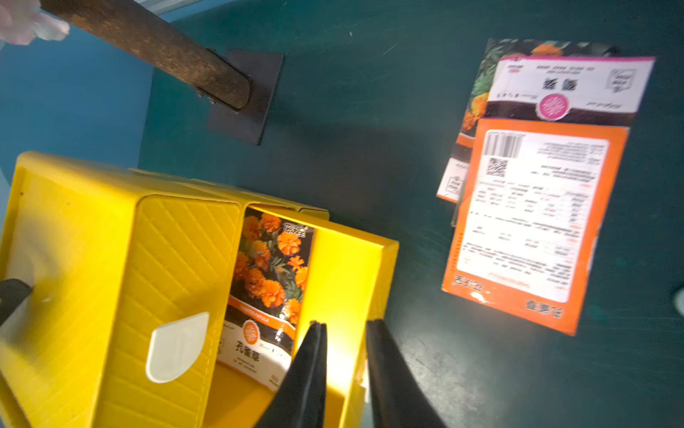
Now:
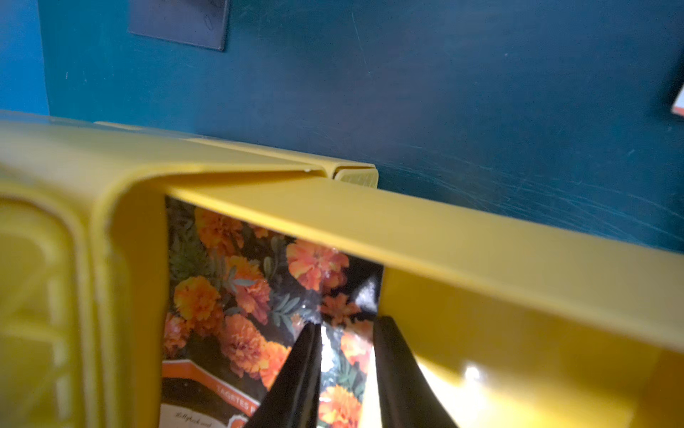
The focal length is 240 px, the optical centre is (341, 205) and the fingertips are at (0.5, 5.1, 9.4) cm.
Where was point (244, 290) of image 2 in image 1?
[259, 255]
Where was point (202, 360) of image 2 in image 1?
[235, 293]
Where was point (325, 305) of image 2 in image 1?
[290, 261]
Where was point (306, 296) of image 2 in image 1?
[284, 257]
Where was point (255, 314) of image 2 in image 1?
[262, 266]
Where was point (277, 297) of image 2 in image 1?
[272, 258]
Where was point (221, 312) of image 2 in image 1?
[247, 267]
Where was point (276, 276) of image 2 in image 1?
[273, 248]
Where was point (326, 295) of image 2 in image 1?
[291, 256]
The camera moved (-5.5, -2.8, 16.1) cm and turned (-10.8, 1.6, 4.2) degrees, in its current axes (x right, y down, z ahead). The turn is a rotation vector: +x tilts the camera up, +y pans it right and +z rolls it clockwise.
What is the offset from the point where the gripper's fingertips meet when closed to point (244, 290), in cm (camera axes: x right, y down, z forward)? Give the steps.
Match in image 1: (259, 255)
Lens distortion: small
Without the rotation = (259, 255) rotated by (10.8, -1.6, -4.2) degrees = (256, 215)
Disparity in y = 215 − 290 = -75 px
Pixels from centre = 215 − 205 = 10 px
Depth = (focal length × move down − pixels from centre × move ahead) / disparity = (240 × (-2.8) − 10 × 16.1) / (-75) = (-672 − 161) / (-75) = -833 / (-75) = 11.1 cm
Right of the camera ≈ -4.5 cm
Down from the camera ≈ 3.7 cm
From the fingertips = (right, down, depth) − fingertips = (-4.5, 3.7, 11.1) − (0.5, 5.1, 9.4) = (-5.0, -1.4, 1.7) cm
Between the fingers? no
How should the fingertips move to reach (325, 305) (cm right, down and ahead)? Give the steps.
Match in image 1: (290, 261)
Lens distortion: small
Without the rotation = (290, 261) rotated by (10.8, -1.6, -4.2) degrees = (287, 219)
Disparity in y = 219 − 305 = -86 px
Pixels from centre = 219 − 205 = 14 px
Depth = (focal length × move down − pixels from centre × move ahead) / disparity = (240 × (-2.8) − 14 × 16.1) / (-86) = (-672 − 225.4) / (-86) = -897.4 / (-86) = 10.4 cm
Right of the camera ≈ -0.7 cm
Down from the camera ≈ 4.0 cm
From the fingertips = (right, down, depth) − fingertips = (-0.7, 4.0, 10.4) − (0.5, 5.1, 9.4) = (-1.2, -1.1, 1.0) cm
Between the fingers? maybe
